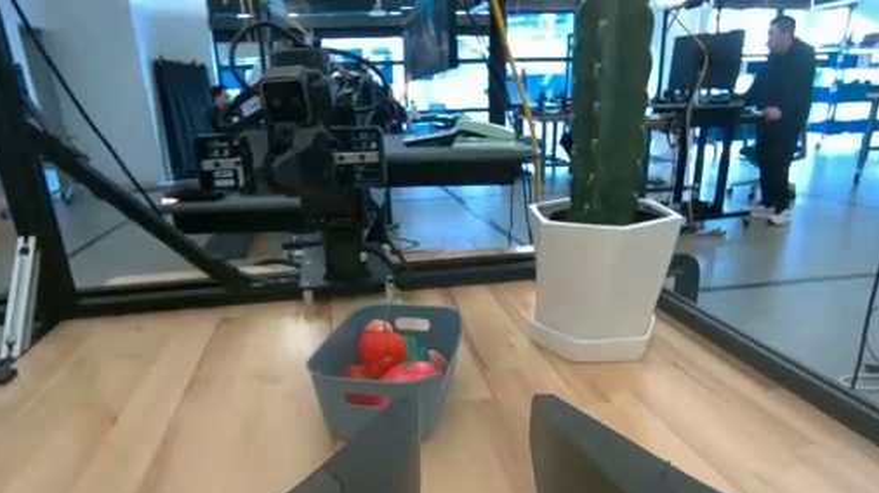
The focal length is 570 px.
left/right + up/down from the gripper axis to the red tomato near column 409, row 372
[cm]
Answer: Left: 2.7cm; down: 13.6cm
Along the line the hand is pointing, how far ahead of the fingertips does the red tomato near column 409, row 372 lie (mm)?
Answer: About 294mm
